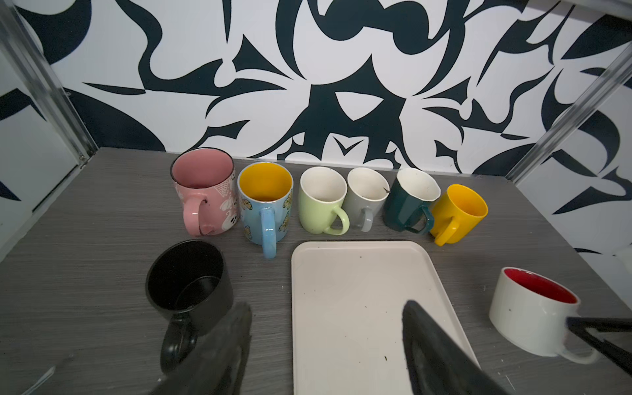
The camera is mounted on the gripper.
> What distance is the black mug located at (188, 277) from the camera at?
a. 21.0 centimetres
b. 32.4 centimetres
b
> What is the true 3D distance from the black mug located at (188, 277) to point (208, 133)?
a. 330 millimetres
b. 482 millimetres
a
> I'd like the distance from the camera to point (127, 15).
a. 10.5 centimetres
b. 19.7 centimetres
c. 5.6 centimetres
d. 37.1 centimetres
d
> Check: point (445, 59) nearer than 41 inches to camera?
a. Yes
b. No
a
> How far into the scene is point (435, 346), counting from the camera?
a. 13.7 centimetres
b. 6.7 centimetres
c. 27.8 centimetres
b
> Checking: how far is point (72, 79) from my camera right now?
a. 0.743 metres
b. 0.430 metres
b
